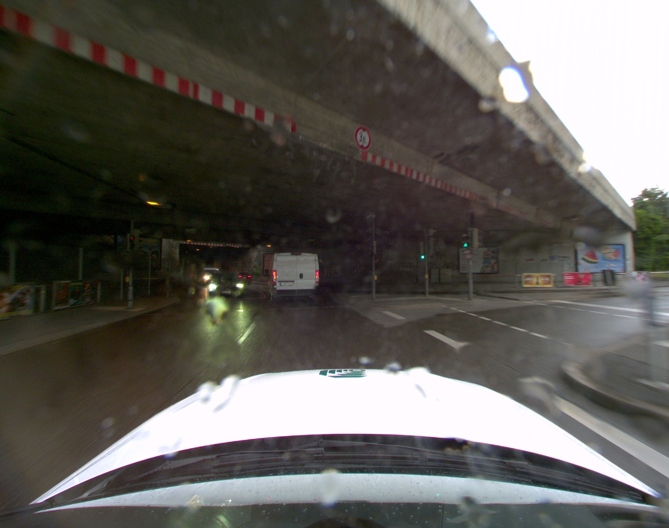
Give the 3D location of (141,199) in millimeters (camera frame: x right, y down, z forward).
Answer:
(-8144, -2680, 11985)

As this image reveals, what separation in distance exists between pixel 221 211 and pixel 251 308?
6.51m

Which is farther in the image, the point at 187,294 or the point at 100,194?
the point at 187,294

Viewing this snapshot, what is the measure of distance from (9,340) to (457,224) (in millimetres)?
18960

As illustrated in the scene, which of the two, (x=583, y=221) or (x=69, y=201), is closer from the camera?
(x=69, y=201)

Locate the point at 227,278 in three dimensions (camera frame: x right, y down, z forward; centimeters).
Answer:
(-579, 80, 1538)

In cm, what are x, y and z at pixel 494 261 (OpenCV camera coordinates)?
(1624, -22, 2838)

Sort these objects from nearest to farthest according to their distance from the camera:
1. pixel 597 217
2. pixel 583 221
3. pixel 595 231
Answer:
pixel 597 217, pixel 583 221, pixel 595 231

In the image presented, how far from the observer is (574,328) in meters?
6.14

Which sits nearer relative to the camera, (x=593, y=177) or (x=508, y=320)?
(x=508, y=320)

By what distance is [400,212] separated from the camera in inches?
555

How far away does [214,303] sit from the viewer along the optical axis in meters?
12.9

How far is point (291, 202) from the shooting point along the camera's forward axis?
12.4 meters

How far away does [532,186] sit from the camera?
12532 millimetres

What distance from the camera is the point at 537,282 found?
18506 mm

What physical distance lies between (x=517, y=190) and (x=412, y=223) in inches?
234

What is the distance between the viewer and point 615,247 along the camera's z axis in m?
25.6

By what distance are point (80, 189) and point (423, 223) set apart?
16.6 meters

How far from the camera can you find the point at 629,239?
2543cm

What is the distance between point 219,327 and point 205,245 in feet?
105

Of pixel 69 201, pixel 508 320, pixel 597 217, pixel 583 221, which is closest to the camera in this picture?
pixel 508 320

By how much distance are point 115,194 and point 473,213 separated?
53.0 feet

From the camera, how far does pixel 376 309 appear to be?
9.82m
